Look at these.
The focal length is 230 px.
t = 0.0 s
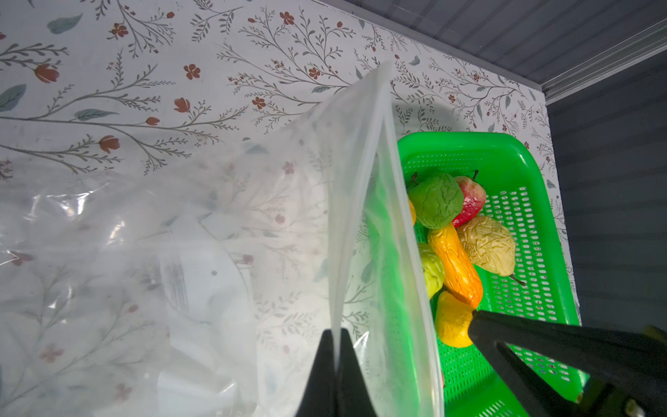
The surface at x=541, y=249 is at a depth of 32 centimetres.
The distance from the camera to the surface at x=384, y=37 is 38 centimetres.
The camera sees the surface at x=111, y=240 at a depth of 21 centimetres.
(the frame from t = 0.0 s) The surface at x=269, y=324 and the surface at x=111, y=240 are 17 centimetres apart.
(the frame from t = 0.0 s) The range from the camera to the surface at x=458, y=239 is 32 centimetres.
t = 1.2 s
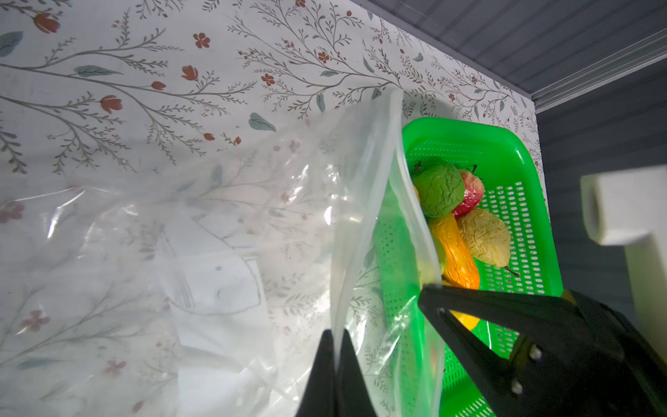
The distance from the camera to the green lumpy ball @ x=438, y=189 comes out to 29 centimetres.
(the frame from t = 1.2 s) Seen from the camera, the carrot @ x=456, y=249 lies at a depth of 32 centimetres.
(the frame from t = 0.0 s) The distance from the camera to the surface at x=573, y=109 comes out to 55 centimetres.
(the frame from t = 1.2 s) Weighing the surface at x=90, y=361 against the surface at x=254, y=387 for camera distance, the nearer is the surface at x=90, y=361.
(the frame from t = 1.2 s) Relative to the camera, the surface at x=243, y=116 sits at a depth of 26 centimetres.
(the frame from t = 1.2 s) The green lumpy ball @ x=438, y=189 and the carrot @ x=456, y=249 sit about 9 centimetres from each other.
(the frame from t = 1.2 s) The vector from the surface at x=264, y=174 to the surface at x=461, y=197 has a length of 24 centimetres.
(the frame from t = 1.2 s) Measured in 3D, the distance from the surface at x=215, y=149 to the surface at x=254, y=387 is 23 centimetres.
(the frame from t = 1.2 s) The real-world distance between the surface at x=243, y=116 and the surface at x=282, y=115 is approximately 4 centimetres.
